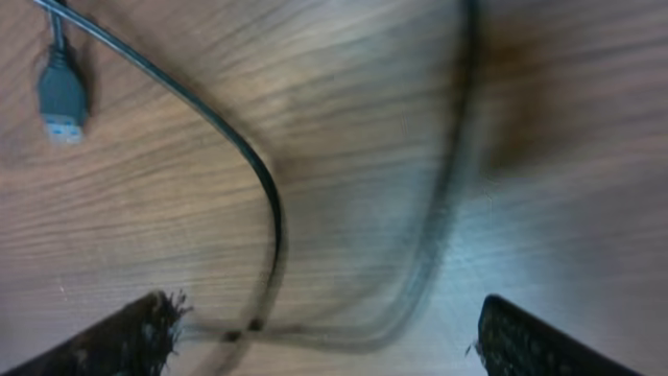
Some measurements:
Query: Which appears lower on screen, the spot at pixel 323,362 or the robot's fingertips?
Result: the spot at pixel 323,362
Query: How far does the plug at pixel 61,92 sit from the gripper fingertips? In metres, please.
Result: 0.147
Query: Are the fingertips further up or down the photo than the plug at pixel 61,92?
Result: down
